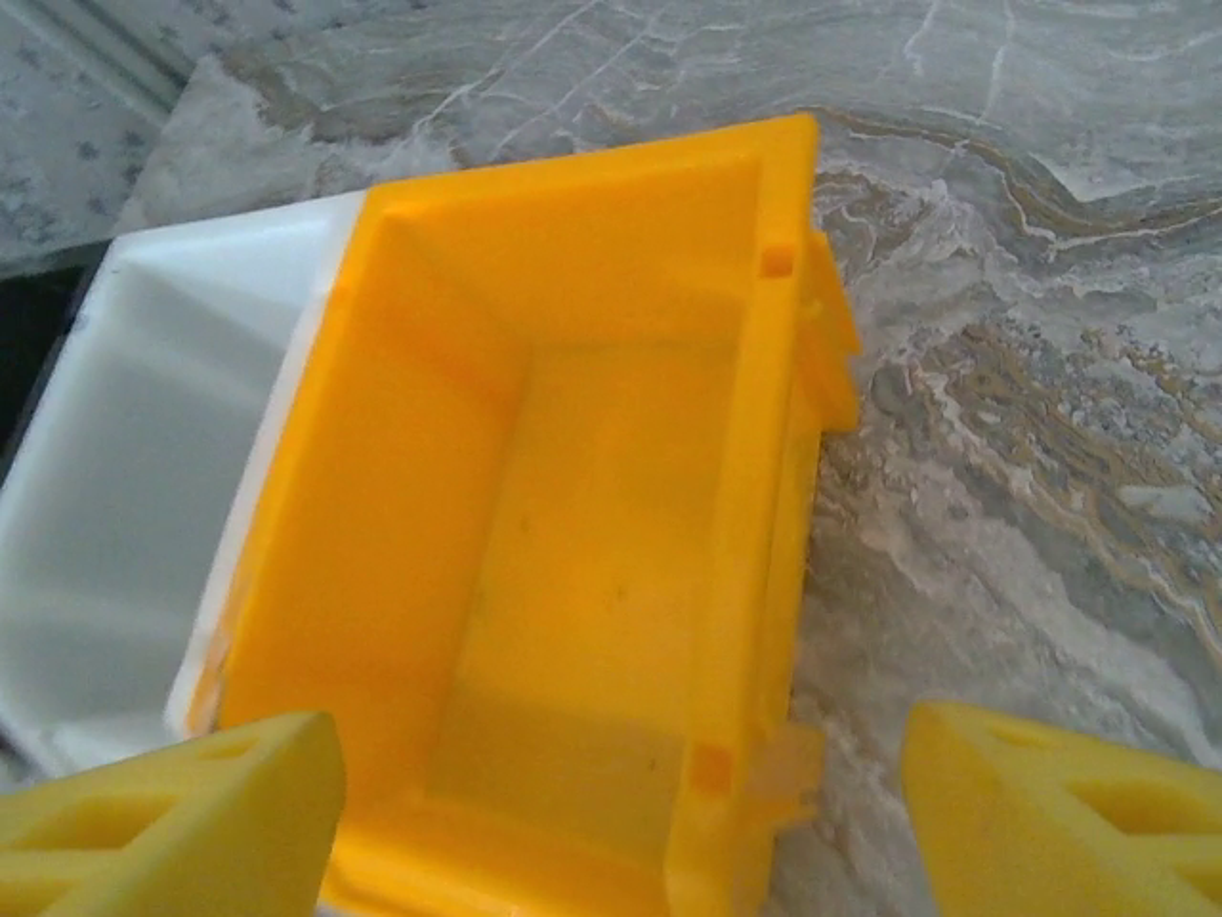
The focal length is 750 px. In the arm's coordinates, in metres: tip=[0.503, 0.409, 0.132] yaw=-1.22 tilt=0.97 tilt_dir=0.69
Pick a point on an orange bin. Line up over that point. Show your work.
Orange bin: at (573, 574)
Going straight down, the gripper lands at: (695, 754)
Error right in the picture ≈ -0.061 m
Error up in the picture ≈ 0.057 m
Picture right, in the arm's axes = (cos(yaw), sin(yaw)) = (cos(-1.22), sin(-1.22)) = (0.344, -0.939)
Picture up, in the arm's axes = (-sin(yaw), cos(yaw)) = (0.939, 0.344)
Move = error right × picture right + error up × picture up = -0.061 × (0.344, -0.939) + 0.057 × (0.939, 0.344) = (0.033, 0.077) m
New position = tip + move = (0.503, 0.409) + (0.033, 0.077) = (0.536, 0.486) m
Length of the move = √(0.033² + 0.077²) = 0.084 m
Already lined up (within 0.02 m)? 0.084 ≥ 0.02, so no
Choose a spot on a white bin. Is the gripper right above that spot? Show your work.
White bin: at (134, 554)
Going straight down, the gripper lands at: (695, 754)
Error right in the picture ≈ -0.219 m
Error up in the picture ≈ 0.079 m
Picture right, in the arm's axes = (cos(yaw), sin(yaw)) = (cos(-1.22), sin(-1.22)) = (0.344, -0.939)
Picture up, in the arm's axes = (-sin(yaw), cos(yaw)) = (0.939, 0.344)
Move = error right × picture right + error up × picture up = -0.219 × (0.344, -0.939) + 0.079 × (0.939, 0.344) = (-0.001, 0.233) m
New position = tip + move = (0.503, 0.409) + (-0.001, 0.233) = (0.502, 0.642) m
Length of the move = √((-0.001)² + 0.233²) = 0.233 m
Lined up (within 0.02 m)? 0.233 ≥ 0.02, so no
